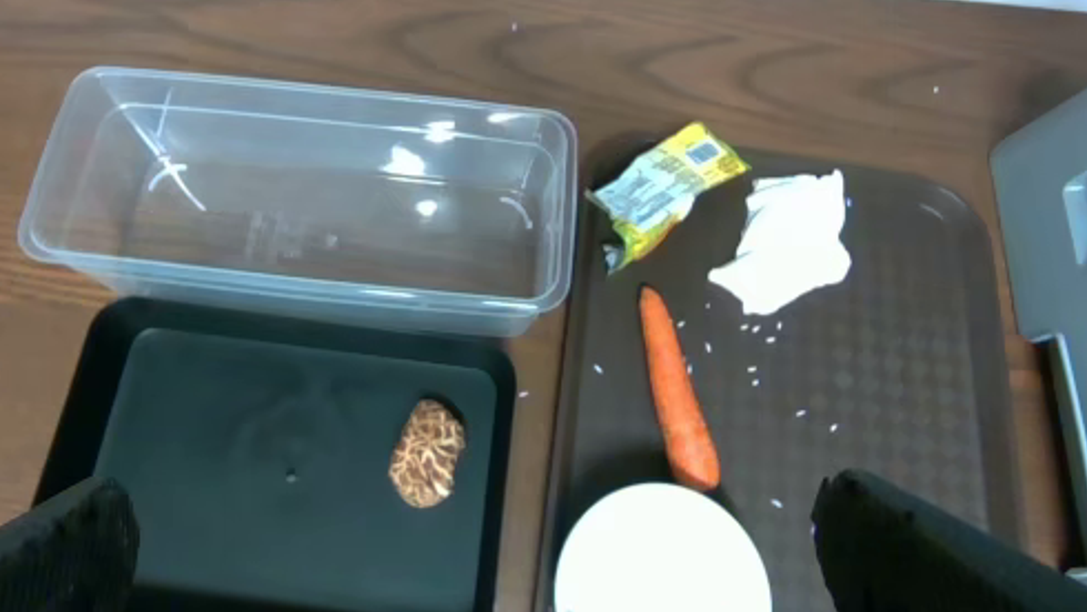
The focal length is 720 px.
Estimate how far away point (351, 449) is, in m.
0.462
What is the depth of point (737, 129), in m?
0.567
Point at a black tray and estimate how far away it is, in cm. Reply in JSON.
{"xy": [238, 409], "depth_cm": 46.9}
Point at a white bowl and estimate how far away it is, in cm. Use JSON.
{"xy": [662, 579], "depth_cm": 42.3}
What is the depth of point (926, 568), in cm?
7.4
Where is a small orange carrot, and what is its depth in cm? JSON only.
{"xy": [691, 451], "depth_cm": 44.5}
